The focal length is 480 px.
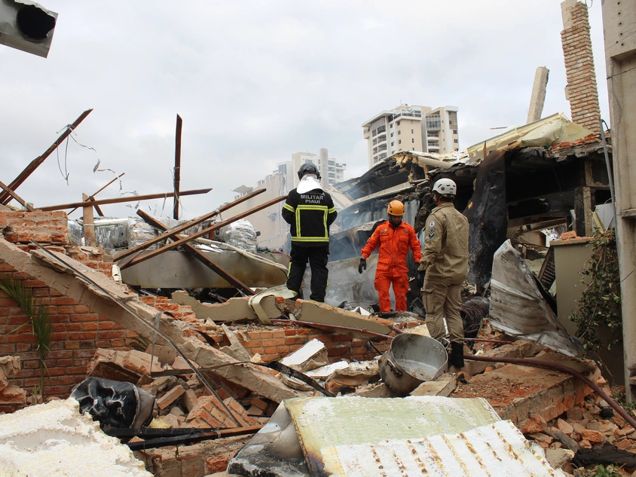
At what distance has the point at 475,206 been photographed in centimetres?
852

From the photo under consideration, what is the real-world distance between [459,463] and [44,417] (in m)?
2.04

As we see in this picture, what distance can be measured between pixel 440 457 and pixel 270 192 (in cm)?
2549

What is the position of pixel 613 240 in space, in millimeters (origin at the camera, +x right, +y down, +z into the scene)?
(2744, 14, 4489)

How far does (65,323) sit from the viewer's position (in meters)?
3.99

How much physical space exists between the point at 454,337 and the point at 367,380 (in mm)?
1009

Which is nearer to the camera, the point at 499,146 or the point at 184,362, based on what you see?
the point at 184,362

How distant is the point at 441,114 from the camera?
55703 mm

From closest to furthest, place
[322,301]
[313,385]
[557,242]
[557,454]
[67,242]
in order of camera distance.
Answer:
[557,454]
[313,385]
[67,242]
[557,242]
[322,301]

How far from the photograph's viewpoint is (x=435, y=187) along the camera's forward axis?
4.86 metres

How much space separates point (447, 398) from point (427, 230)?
2271mm

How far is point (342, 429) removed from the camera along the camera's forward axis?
7.34 feet

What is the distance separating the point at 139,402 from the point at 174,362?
0.71m

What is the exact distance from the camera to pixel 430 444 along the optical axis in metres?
2.20

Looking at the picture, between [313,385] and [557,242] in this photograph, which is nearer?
[313,385]

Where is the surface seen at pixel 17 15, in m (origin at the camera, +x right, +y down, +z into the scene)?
(-3.61, -2.68, 5.68)

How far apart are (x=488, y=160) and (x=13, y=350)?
24.7ft

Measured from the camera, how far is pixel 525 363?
13.6ft

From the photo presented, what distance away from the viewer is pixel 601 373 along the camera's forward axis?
4.70 m

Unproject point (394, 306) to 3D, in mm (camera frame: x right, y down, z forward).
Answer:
(1218, 1081, 7638)

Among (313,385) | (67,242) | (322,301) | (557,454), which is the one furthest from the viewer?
(322,301)

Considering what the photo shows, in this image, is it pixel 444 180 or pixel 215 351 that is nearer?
pixel 215 351

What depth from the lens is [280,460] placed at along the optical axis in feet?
6.88
